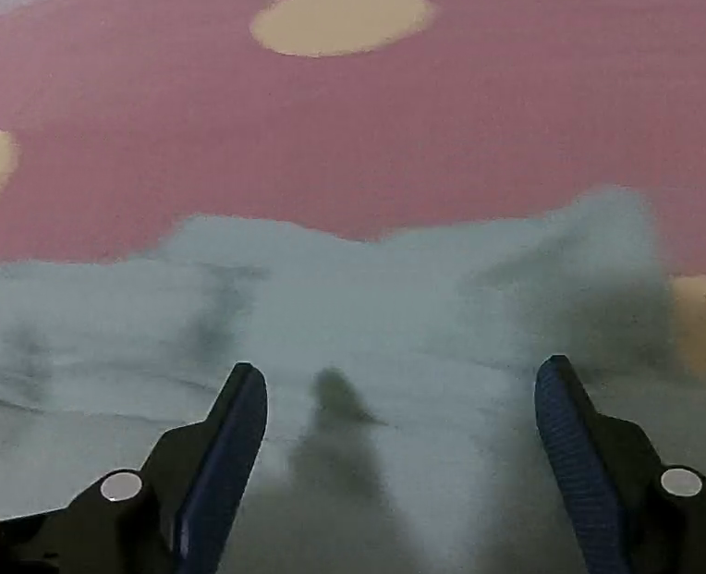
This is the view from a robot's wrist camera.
**Question:** For this image, is the camera closer to point (38, 245) or not, when compared with point (631, 324)? Answer yes or no.
**Answer:** No.

**Question:** Depth ordering question: point (254, 108) in front of point (436, 568) relative to the camera? Answer yes or no.
**Answer:** No.

**Question:** which of point (270, 337) and point (14, 201) does the camera see from farther away
**Answer:** It's point (14, 201).

**Question:** In this photo, does point (256, 69) lie less than 0.1 metres from the point the shot was taken from? Answer yes or no.
**Answer:** No.

